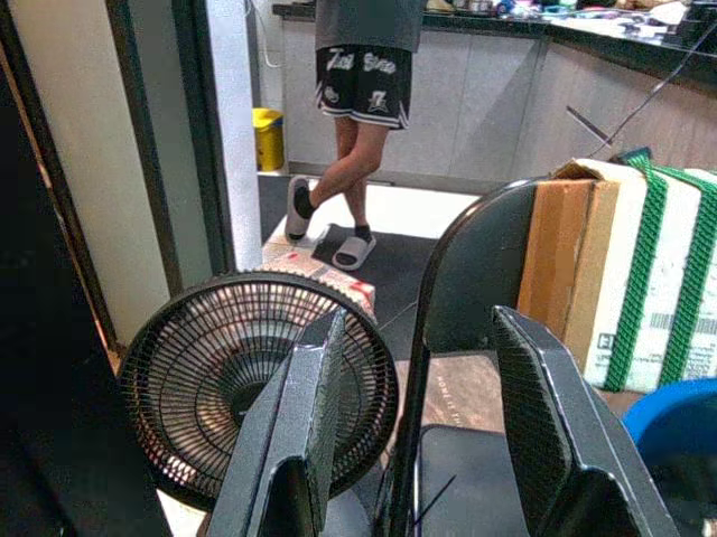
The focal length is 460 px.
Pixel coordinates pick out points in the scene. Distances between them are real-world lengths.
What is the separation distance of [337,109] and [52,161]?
0.76m

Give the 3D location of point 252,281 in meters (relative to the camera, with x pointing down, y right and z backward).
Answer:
(0.017, -0.132, -0.525)

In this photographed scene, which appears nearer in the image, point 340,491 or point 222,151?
point 340,491

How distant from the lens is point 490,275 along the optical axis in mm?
447

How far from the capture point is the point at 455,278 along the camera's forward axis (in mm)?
451

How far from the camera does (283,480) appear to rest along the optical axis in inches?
2.68

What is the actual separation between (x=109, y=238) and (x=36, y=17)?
1.393 ft

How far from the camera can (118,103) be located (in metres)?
0.82

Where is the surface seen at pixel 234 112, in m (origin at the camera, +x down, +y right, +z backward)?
(-0.387, -0.332, -1.134)

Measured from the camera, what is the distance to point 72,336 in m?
0.37

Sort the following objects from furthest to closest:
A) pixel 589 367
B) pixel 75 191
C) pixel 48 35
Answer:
pixel 75 191 > pixel 48 35 > pixel 589 367

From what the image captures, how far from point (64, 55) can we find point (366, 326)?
0.76 m

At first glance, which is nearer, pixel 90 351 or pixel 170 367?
pixel 90 351

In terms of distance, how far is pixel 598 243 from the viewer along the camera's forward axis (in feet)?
1.17

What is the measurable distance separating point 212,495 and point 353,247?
1092 millimetres

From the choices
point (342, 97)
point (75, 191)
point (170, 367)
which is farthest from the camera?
point (342, 97)

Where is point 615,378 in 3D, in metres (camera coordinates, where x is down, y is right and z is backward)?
(0.091, 0.201, -0.369)

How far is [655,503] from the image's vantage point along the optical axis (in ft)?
0.20

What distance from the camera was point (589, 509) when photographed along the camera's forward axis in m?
0.07

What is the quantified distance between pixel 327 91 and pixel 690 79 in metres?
0.90

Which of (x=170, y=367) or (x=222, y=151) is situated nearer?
(x=170, y=367)

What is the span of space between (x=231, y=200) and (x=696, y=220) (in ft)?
3.43

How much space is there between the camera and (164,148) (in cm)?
91.6
